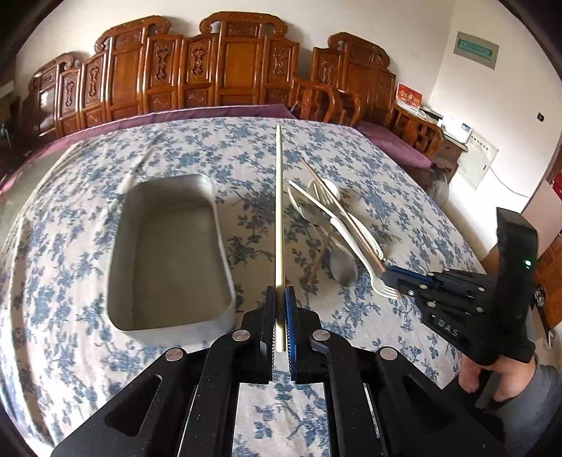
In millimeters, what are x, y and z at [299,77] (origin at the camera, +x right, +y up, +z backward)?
(117, 1010, -1067)

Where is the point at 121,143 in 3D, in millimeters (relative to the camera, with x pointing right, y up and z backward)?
(-431, 258, -425)

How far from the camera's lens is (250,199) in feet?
1.105

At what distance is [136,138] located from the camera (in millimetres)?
452

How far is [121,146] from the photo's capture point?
1.366 feet

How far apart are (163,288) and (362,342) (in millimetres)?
230

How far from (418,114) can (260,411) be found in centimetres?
199.8

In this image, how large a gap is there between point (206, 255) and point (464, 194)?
1951 millimetres

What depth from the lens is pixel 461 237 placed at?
386 millimetres

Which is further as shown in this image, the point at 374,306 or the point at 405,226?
the point at 405,226

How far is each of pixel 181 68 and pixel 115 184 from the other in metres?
1.032

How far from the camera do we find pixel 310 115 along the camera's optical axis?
3.026 ft

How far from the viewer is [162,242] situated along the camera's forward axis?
0.251 m

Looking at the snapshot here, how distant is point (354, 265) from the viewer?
0.904ft

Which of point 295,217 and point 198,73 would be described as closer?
point 295,217

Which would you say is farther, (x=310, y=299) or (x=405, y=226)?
(x=405, y=226)

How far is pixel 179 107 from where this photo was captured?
3.214ft

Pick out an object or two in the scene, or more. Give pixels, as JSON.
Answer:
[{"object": "metal tray", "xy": [225, 267]}, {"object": "pale chopstick", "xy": [278, 211]}]
